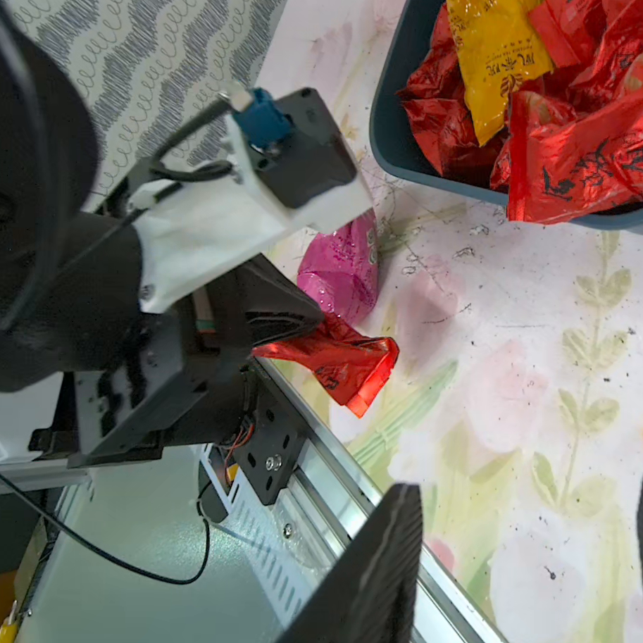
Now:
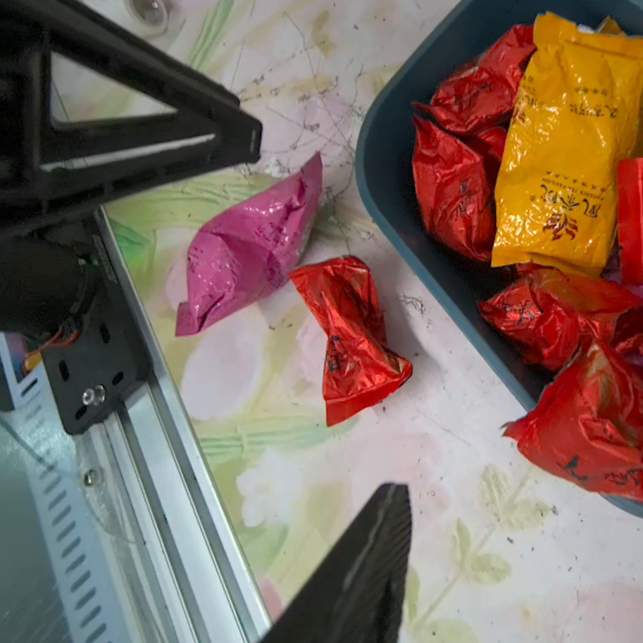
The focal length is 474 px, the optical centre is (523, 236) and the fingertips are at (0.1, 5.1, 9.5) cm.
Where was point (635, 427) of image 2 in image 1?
[566, 114]
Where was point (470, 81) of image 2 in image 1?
[431, 60]
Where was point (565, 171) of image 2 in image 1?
[497, 45]
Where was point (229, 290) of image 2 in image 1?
[332, 309]
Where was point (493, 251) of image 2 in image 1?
[477, 136]
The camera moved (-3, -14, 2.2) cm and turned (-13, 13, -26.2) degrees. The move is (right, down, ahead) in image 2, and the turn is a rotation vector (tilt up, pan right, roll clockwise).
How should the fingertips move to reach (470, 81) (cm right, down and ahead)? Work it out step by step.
Match in image 1: (431, 60)
Lens distortion: small
Without the rotation = (431, 60) rotated by (13, -13, 26.2) degrees = (430, -143)
Shift in y = -143 − 81 = -224 px
Pixels from centre = -143 − 236 = -379 px
Depth = (focal length × move down − pixels from centre × move ahead) / shift = (474 × (-14) − (-379) × 2.2) / (-224) = (-6636 − (-833.8)) / (-224) = -5802.2 / (-224) = 25.9 cm
Right of the camera ≈ -2.9 cm
Down from the camera ≈ -7.9 cm
From the fingertips = (right, down, depth) − fingertips = (-2.9, -7.9, 25.9) − (0.1, 5.1, 9.5) = (-3.0, -13.0, 16.4) cm
Between the fingers? no
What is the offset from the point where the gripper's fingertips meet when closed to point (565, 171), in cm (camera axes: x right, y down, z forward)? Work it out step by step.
Match in image 1: (497, 45)
Lens distortion: small
Without the rotation = (497, 45) rotated by (13, -13, 26.2) degrees = (508, -113)
Shift in y = -113 − 171 = -284 px
Pixels from centre = -113 − 236 = -349 px
Depth = (focal length × move down − pixels from centre × move ahead) / shift = (474 × (-14) − (-349) × 2.2) / (-284) = (-6636 − (-767.8)) / (-284) = -5868.2 / (-284) = 20.7 cm
Right of the camera ≈ 1.8 cm
Down from the camera ≈ -2.6 cm
From the fingertips = (right, down, depth) − fingertips = (1.8, -2.6, 20.7) − (0.1, 5.1, 9.5) = (1.7, -7.7, 11.2) cm
Between the fingers? no
